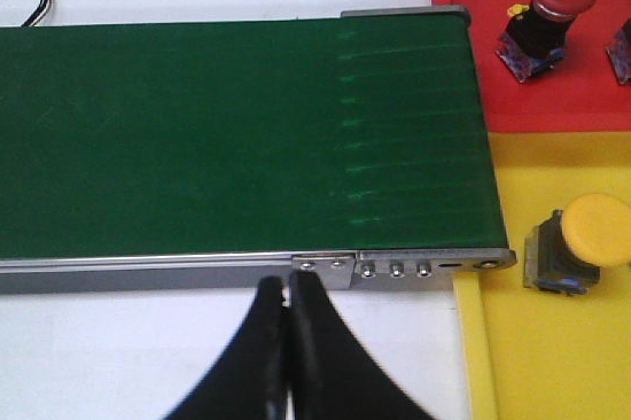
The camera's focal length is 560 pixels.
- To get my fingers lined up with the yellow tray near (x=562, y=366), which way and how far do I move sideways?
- Right: 0.152 metres.
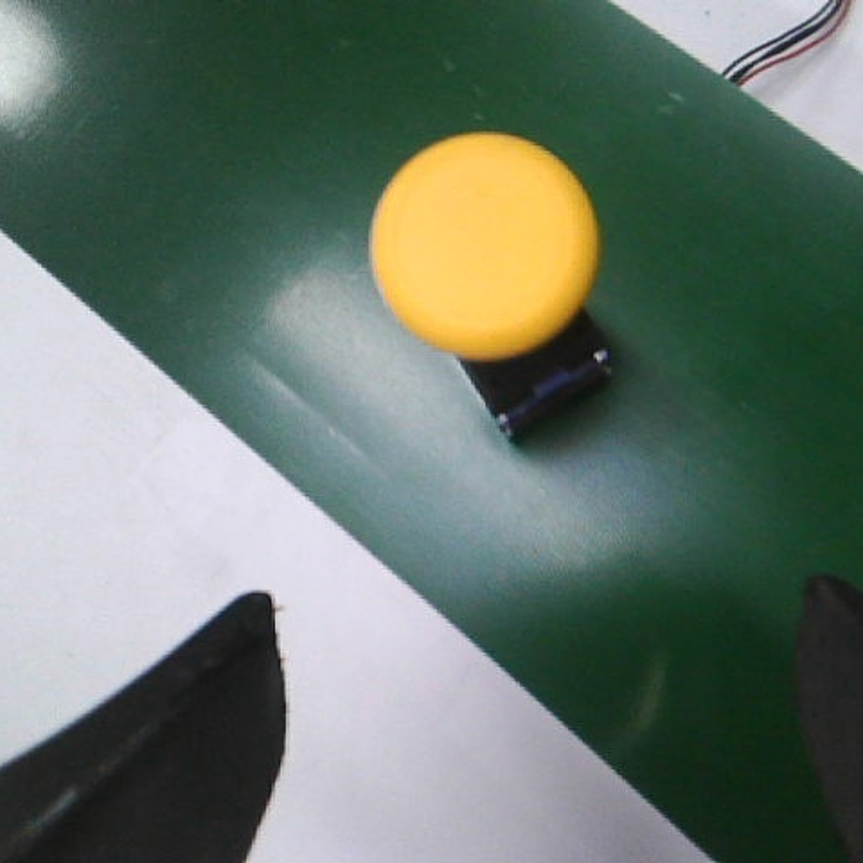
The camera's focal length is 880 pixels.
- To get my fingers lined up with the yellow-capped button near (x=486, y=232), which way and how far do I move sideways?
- Left: 0.009 metres.
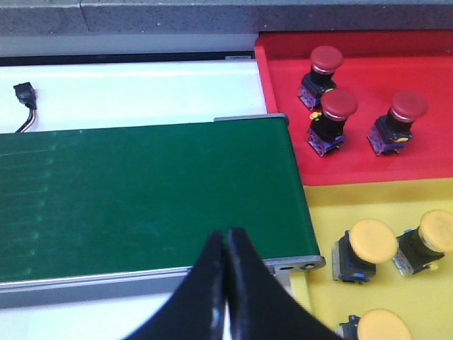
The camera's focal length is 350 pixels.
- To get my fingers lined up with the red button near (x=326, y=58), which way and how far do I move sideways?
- Right: 0.114 metres.
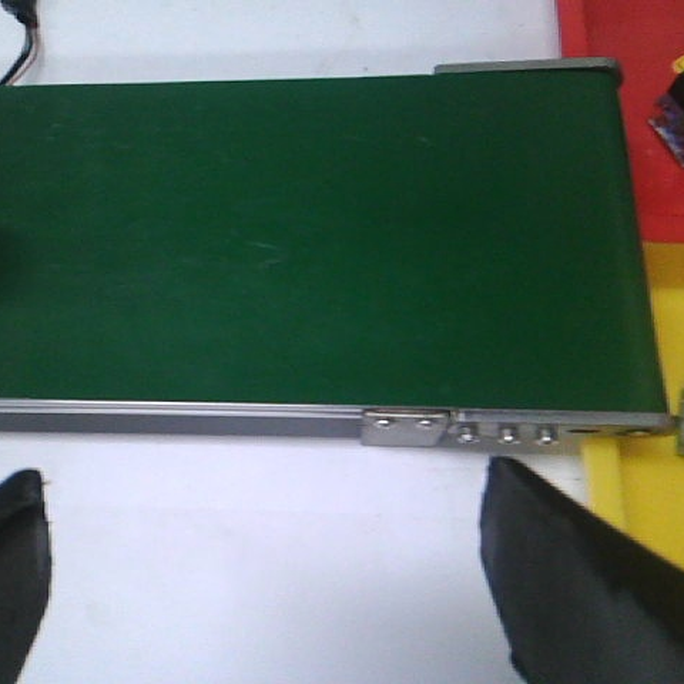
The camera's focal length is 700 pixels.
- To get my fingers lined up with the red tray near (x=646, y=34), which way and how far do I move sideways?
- Right: 0.205 metres.
